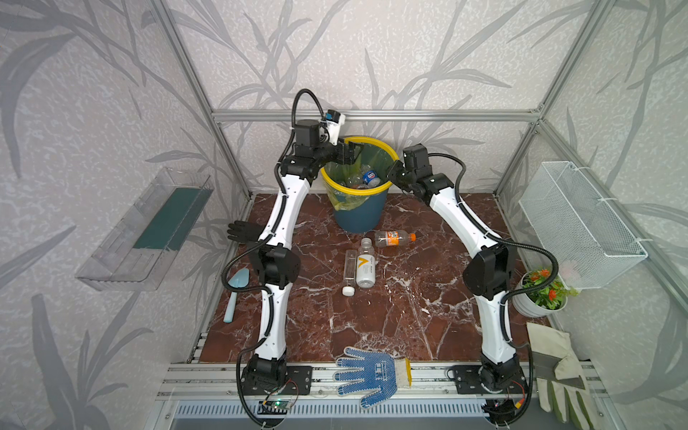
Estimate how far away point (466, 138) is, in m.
1.08
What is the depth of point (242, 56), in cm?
83.6
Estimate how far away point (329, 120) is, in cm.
74.0
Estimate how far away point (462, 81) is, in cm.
90.7
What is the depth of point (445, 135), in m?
1.07
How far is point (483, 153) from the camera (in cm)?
113.4
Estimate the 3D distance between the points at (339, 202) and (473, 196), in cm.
68.0
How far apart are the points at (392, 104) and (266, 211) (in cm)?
69.4
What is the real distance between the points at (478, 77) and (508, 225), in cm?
63.8
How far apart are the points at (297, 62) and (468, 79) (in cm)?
57.7
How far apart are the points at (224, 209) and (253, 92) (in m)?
0.48
